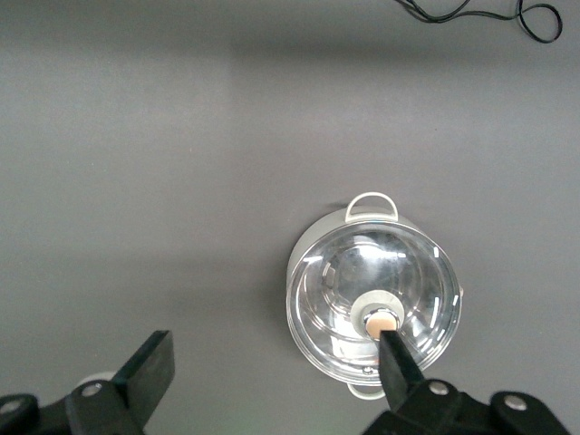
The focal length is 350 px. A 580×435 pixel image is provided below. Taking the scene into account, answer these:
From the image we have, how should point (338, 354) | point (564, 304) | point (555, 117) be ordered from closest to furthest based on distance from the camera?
point (338, 354) < point (555, 117) < point (564, 304)

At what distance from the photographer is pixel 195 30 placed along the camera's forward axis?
0.556m

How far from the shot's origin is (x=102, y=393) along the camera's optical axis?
104 mm

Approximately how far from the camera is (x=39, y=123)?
0.585 m

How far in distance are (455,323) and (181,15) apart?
628mm

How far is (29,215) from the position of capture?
2.004ft

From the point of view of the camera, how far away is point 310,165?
1.920 feet

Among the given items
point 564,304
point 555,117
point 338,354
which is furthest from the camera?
point 564,304

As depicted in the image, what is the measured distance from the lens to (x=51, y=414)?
10.2cm

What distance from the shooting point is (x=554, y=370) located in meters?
0.633

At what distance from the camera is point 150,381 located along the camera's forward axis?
129mm

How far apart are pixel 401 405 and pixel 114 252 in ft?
2.022

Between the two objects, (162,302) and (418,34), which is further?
(162,302)

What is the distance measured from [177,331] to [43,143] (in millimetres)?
399

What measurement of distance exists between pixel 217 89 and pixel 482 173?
1.508ft

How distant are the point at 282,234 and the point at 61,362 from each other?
0.487m

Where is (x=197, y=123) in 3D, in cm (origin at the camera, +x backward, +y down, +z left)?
(-57.9, -15.7, 15.8)

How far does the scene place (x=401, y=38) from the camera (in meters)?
0.550

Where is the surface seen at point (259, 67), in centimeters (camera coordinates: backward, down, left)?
(-56.2, -24.4, 5.3)

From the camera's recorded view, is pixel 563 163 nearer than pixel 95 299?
Yes

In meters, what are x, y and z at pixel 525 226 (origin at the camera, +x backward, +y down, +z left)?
(-0.592, 0.012, -0.396)

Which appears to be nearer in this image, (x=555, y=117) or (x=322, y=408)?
(x=555, y=117)

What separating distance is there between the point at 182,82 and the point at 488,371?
0.739 m
